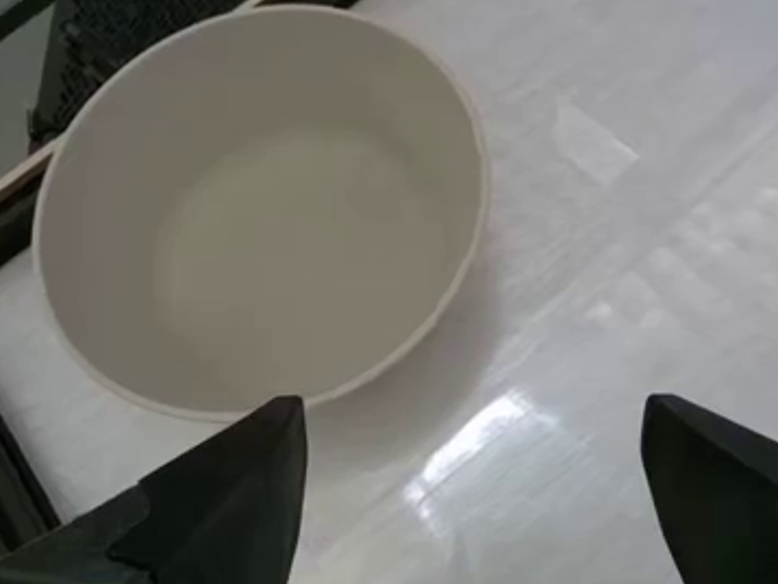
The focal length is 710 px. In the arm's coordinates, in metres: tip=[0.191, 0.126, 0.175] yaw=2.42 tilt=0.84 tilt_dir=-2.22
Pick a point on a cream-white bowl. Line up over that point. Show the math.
Cream-white bowl: at (259, 216)
Going straight down, the gripper lands at: (477, 580)
Error right in the picture ≈ -0.095 m
Error up in the picture ≈ 0.161 m
Picture right, in the arm's axes = (cos(yaw), sin(yaw)) = (cos(2.42), sin(2.42)) = (-0.751, 0.661)
Picture up, in the arm's axes = (-sin(yaw), cos(yaw)) = (-0.661, -0.751)
Move = error right × picture right + error up × picture up = -0.095 × (-0.751, 0.661) + 0.161 × (-0.661, -0.751) = (-0.035, -0.184) m
New position = tip + move = (0.191, 0.126) + (-0.035, -0.184) = (0.156, -0.058) m
Distance to move = √((-0.035)² + (-0.184)²) = 0.187 m
Lined up already (within 0.02 m)? 0.187 ≥ 0.02, so no
